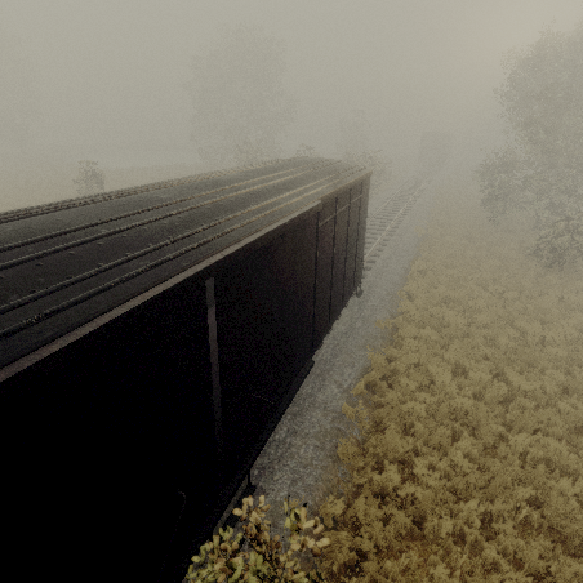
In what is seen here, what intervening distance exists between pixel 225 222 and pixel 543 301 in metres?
15.3

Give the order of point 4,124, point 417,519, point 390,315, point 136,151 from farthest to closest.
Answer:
point 136,151 → point 4,124 → point 390,315 → point 417,519

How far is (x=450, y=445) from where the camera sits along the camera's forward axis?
9.39m

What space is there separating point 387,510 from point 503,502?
8.05 ft

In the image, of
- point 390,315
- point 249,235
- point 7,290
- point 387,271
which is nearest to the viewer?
point 7,290

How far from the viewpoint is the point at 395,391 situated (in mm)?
10532

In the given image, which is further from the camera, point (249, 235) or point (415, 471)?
point (415, 471)

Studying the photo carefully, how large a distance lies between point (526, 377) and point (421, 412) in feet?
12.9

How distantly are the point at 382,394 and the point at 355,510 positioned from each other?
368cm

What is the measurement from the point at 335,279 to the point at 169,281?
693 centimetres

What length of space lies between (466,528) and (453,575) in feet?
2.89

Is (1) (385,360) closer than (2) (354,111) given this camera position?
Yes

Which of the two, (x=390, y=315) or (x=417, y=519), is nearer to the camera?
(x=417, y=519)

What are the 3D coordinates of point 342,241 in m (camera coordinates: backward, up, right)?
(-10.48, 1.28, 1.34)

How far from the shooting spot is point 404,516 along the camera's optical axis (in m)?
7.22

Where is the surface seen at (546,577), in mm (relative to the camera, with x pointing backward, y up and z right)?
(-6265, -4549, 4072)

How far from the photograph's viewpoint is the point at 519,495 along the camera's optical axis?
7.63m

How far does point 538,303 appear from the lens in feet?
51.5

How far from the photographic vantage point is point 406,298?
16.6 meters
